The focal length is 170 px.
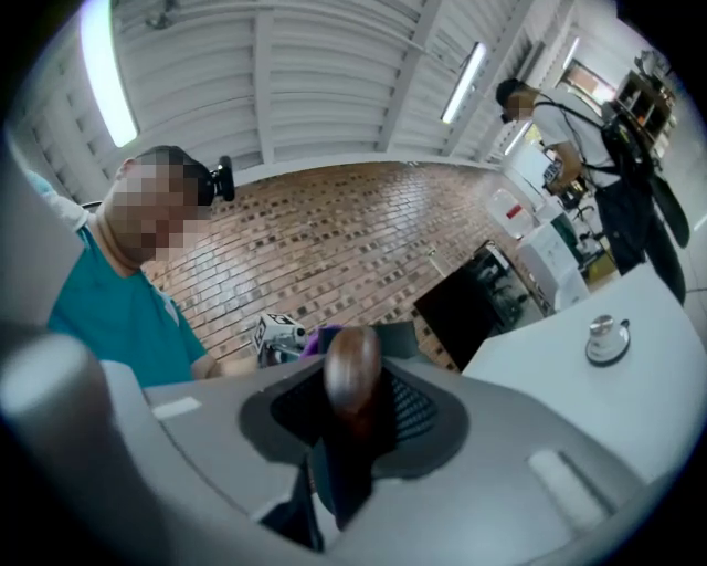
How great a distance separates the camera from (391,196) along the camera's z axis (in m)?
1.371

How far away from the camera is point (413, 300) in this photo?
36.46 inches

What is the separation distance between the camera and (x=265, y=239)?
2.994 ft

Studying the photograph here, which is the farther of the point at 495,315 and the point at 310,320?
the point at 310,320

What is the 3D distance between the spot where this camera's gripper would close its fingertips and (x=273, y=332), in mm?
232

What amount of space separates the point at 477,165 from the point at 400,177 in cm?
315.0

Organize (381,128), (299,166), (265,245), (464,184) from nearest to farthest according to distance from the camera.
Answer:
(265,245) < (299,166) < (381,128) < (464,184)

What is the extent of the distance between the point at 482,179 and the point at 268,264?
12.370 ft

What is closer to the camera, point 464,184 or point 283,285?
point 283,285

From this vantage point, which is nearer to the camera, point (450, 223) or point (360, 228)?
point (360, 228)

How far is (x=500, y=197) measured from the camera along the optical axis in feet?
3.356

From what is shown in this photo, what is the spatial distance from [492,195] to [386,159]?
6.581 ft

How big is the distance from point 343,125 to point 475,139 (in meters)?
3.383

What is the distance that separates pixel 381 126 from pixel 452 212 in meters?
1.477

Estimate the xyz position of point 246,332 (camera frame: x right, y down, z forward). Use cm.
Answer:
(-50.6, 25.7, 66.6)

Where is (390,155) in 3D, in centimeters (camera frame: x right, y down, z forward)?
(44.1, -157.9, 186.6)

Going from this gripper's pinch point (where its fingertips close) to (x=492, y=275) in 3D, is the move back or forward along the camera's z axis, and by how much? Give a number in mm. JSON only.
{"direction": "forward", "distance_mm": 465}

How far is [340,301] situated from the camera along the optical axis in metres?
0.835

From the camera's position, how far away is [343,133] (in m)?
1.602

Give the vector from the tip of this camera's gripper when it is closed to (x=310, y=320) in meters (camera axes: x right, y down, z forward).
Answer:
(-0.210, 0.154, 0.655)

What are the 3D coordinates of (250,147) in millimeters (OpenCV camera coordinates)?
(-1061, -1287, 1243)

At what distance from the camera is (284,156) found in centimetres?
149.9

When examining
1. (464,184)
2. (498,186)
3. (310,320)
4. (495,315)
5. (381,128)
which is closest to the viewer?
(495,315)

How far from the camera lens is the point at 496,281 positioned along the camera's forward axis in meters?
0.564

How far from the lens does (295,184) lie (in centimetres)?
120.5

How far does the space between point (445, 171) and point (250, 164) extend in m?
2.556

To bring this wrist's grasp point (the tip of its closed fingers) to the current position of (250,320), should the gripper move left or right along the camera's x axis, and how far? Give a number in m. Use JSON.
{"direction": "left", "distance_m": 0.495}
